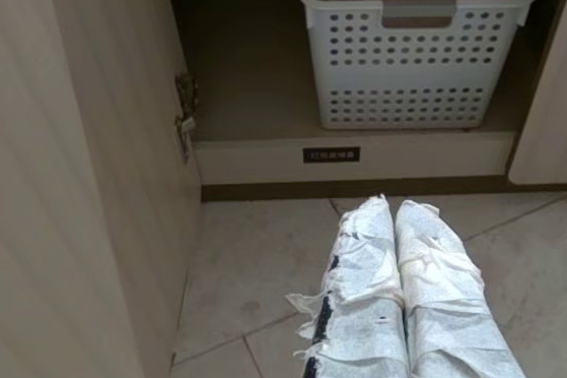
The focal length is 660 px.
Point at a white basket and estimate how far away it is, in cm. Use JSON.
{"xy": [406, 57], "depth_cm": 77.7}
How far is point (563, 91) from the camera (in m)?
0.735
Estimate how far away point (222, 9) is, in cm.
101.9
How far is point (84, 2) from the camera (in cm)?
46.8
